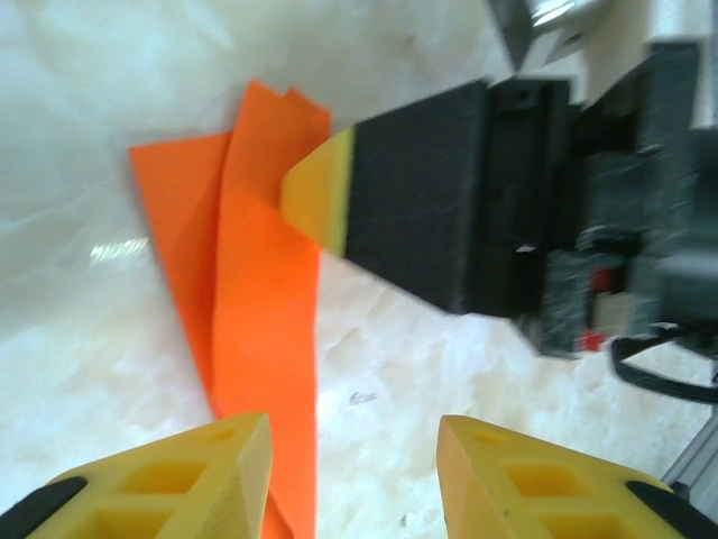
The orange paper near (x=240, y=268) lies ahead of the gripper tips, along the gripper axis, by 67 millimeters.
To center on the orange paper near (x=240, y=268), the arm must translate left.
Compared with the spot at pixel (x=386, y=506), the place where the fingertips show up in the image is higher.
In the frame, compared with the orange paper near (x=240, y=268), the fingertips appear lower.
